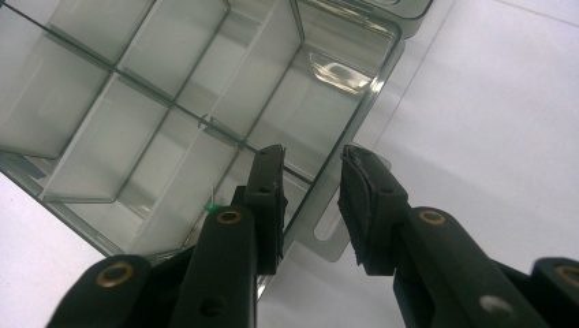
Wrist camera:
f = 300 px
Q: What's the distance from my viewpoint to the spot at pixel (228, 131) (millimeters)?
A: I'd estimate 131 millimetres.
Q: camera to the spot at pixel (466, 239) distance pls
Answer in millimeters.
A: 62 millimetres.
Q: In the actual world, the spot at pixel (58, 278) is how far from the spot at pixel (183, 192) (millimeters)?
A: Straight line: 106 millimetres.
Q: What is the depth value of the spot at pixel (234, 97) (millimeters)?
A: The spot at pixel (234, 97) sits about 122 millimetres away.
